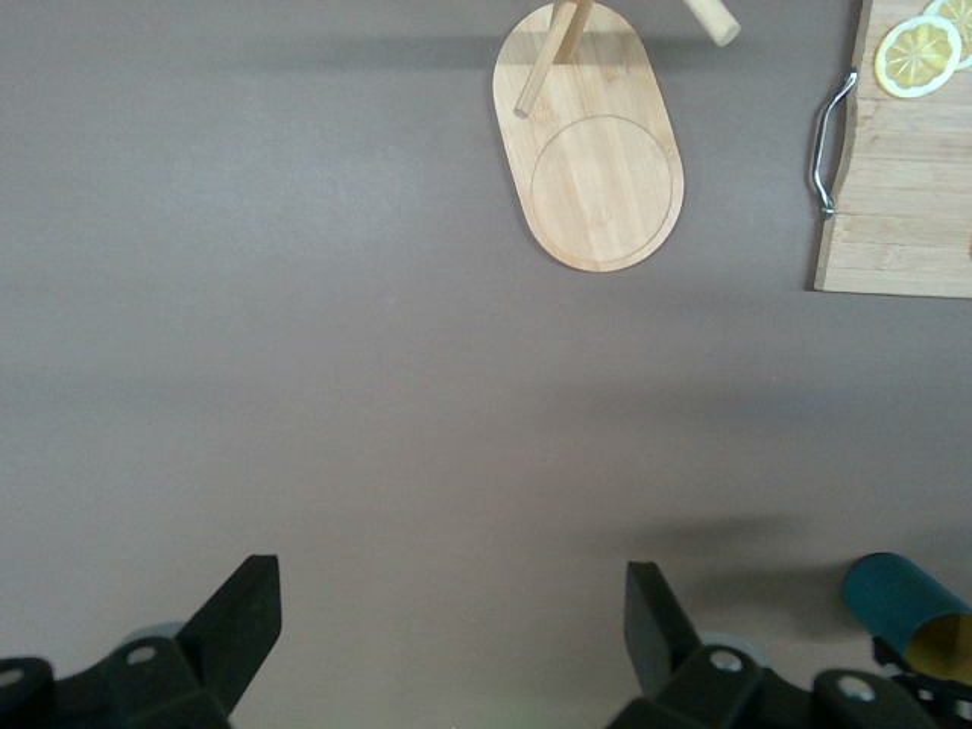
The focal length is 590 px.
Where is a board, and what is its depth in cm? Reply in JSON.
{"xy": [596, 163], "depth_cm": 49.1}
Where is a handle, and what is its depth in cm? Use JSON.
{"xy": [828, 208], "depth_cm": 49.2}
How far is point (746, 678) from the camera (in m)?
0.100
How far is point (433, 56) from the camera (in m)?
0.486
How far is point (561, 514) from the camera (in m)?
0.574
